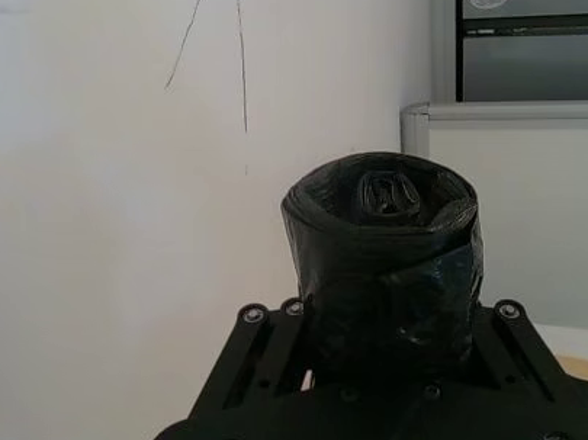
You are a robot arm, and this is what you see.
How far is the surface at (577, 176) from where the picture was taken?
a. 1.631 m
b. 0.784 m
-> b
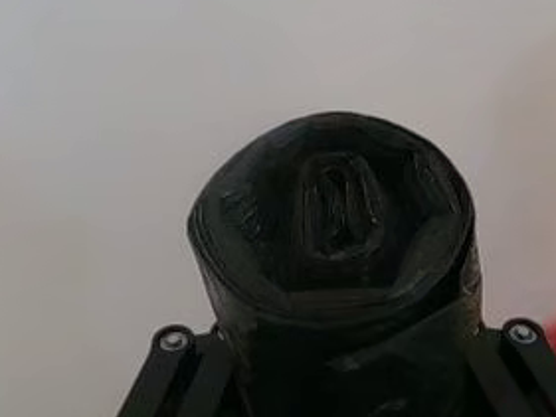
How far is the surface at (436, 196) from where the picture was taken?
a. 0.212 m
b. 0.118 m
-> b
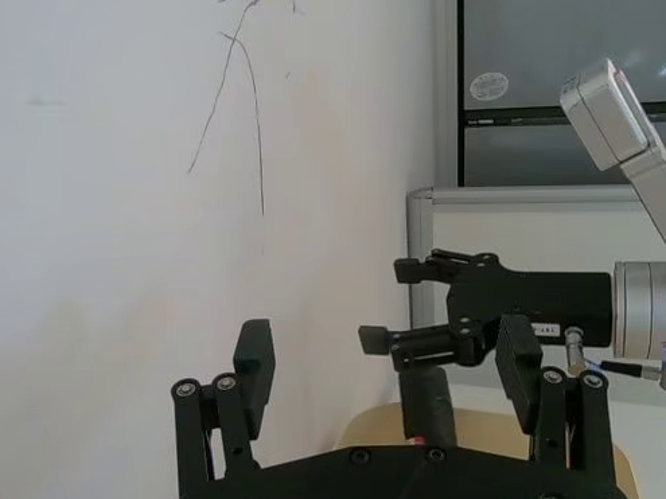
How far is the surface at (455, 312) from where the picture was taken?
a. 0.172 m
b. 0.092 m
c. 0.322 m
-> c
